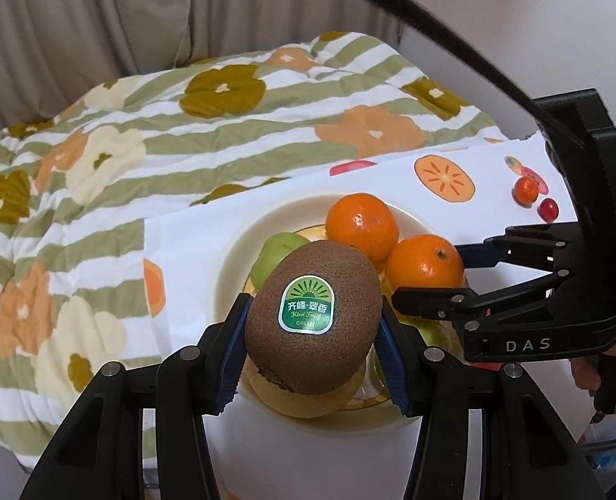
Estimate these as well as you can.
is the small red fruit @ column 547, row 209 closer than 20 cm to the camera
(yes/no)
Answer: No
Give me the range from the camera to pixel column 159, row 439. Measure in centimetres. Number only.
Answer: 4.5
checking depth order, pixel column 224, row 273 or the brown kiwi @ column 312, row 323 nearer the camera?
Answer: brown kiwi @ column 312, row 323
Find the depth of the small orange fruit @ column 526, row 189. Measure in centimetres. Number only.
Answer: 28.3
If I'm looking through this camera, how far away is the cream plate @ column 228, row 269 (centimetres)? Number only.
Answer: 20.7
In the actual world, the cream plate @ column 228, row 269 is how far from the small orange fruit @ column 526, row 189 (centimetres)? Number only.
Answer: 37.0
